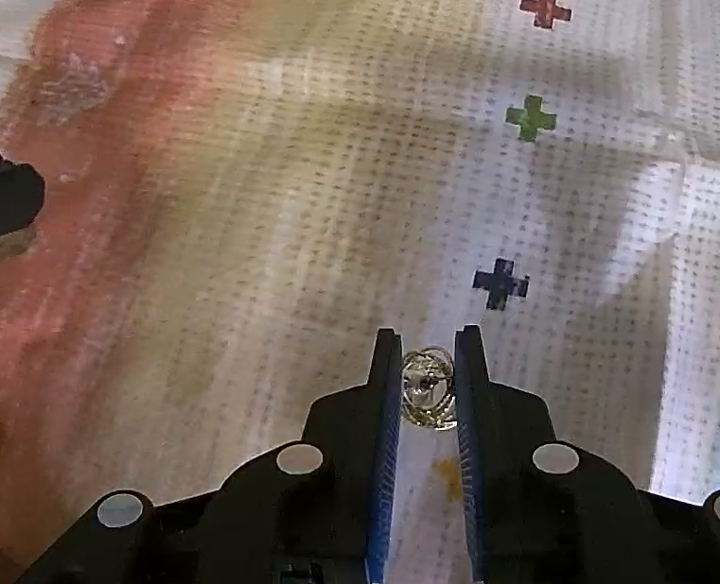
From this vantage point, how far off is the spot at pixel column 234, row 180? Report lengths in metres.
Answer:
0.194m.
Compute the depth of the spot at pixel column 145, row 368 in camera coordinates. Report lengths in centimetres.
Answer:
About 18.0cm.
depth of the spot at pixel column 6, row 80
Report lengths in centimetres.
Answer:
Estimated at 22.5cm.
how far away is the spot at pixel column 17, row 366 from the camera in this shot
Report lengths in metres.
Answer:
0.184m or so.
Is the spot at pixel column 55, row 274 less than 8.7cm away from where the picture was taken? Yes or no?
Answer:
no
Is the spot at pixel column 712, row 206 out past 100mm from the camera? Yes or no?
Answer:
yes
